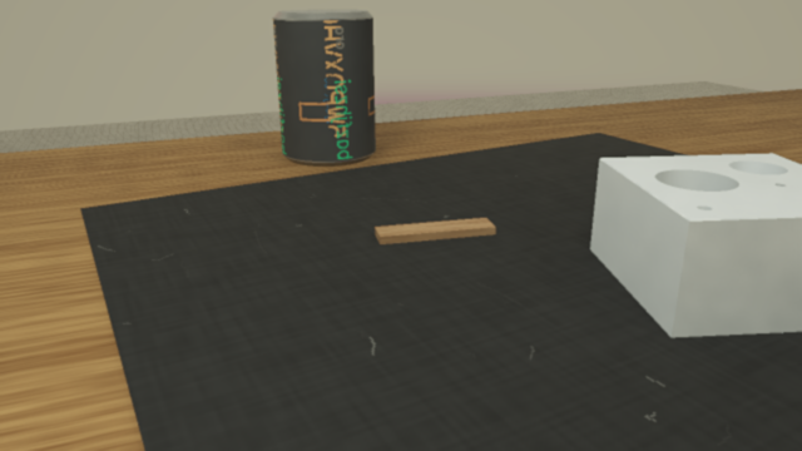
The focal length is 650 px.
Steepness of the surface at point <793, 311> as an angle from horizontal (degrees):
90
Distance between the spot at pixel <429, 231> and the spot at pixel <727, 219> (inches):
5.9
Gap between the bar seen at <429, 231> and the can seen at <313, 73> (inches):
5.8
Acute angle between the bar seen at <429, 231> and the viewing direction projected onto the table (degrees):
78
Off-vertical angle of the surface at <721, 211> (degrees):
90
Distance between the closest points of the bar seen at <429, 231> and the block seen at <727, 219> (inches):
2.0
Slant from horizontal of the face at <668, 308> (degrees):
90
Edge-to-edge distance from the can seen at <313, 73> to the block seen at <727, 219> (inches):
8.5
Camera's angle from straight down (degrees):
70
